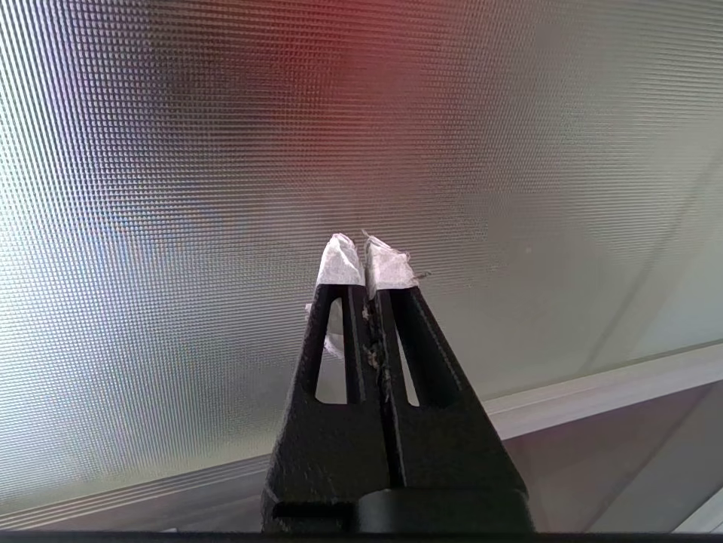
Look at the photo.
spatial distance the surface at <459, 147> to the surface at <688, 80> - 0.139 m
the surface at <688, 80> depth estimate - 0.287 m
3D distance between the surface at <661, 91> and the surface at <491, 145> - 0.104 m
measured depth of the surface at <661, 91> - 0.286 m
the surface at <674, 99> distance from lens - 0.291 m
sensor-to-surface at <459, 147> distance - 0.270 m
